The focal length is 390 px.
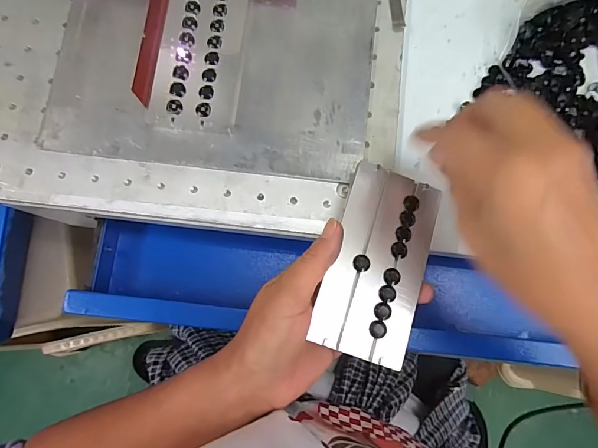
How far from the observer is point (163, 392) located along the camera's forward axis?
0.793ft

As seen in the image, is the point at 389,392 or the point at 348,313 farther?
the point at 389,392

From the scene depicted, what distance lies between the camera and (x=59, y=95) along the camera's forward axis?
0.995 feet

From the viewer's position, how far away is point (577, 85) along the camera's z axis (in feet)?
1.005

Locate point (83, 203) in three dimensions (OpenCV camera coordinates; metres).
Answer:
(-0.159, -0.016, 0.286)

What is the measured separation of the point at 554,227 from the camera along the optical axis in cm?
17.1

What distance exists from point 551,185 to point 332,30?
0.708ft

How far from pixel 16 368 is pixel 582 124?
3.889ft

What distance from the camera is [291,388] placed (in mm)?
237

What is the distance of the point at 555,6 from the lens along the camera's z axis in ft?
0.998

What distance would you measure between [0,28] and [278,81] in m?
0.235

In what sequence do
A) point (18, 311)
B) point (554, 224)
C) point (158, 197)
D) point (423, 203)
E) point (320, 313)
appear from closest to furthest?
point (554, 224) → point (320, 313) → point (423, 203) → point (158, 197) → point (18, 311)

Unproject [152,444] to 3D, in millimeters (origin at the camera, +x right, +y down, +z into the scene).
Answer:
(-88, 133, 235)

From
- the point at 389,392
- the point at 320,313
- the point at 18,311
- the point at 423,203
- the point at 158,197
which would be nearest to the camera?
the point at 320,313

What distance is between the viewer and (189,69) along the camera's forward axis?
0.971 ft

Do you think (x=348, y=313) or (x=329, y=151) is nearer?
(x=348, y=313)

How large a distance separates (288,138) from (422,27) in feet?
0.500

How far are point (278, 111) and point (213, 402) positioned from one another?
0.207 metres

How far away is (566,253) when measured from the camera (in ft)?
0.564

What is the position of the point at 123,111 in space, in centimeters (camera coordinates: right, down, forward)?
(-13.2, -8.5, 29.3)

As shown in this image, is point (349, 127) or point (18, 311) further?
point (18, 311)

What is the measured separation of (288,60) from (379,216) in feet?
0.487

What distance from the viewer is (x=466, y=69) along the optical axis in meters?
0.315
